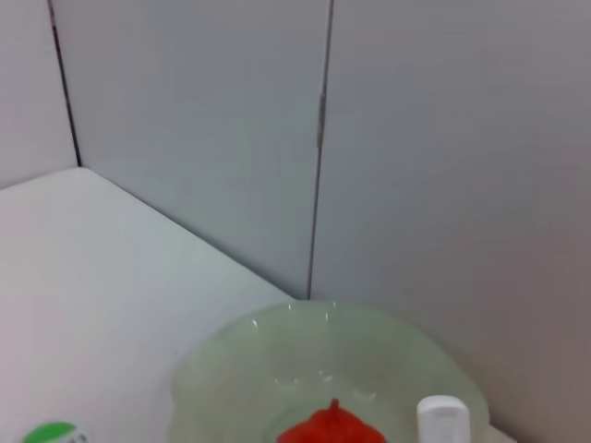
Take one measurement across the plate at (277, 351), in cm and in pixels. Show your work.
Real span ≈ 20.6 cm
Edges: (176, 372), (463, 372)
Apparent span = 463 − 176 = 287 px
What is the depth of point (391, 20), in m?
0.372
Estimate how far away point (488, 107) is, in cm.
35.1
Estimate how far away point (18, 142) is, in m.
0.702
